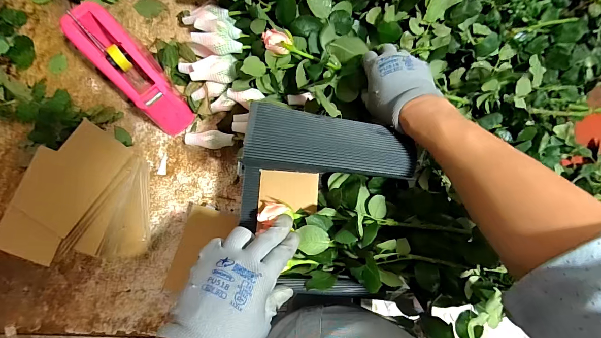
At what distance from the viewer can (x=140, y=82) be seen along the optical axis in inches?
19.94

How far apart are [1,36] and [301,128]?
561mm

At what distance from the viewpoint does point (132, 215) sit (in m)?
0.417

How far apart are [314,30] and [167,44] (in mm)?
265

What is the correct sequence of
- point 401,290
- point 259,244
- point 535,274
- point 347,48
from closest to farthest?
point 535,274
point 259,244
point 401,290
point 347,48

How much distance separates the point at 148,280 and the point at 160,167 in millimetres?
188

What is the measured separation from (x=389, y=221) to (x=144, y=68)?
42.9 centimetres

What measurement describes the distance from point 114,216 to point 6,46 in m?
0.387

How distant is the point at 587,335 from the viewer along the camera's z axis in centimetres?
19.0

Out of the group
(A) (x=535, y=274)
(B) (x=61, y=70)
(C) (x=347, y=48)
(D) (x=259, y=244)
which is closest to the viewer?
(A) (x=535, y=274)

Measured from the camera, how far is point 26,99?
0.488 m

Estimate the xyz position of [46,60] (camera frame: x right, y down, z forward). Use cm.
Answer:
(-44.6, -19.2, 51.1)

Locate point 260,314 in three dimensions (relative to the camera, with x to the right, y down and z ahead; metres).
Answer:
(-0.037, 0.134, 0.268)

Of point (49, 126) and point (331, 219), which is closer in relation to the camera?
point (331, 219)

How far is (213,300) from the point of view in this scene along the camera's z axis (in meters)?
0.254

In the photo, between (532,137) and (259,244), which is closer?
(259,244)

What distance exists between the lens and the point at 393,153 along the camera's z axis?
1.172 ft

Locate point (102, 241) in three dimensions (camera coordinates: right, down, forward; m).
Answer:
(-0.262, 0.096, 0.384)

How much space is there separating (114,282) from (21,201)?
0.620ft

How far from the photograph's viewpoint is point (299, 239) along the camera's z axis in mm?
357

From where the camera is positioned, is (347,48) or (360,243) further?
(347,48)

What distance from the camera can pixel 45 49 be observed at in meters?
0.514

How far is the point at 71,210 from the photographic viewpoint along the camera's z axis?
36.6 centimetres
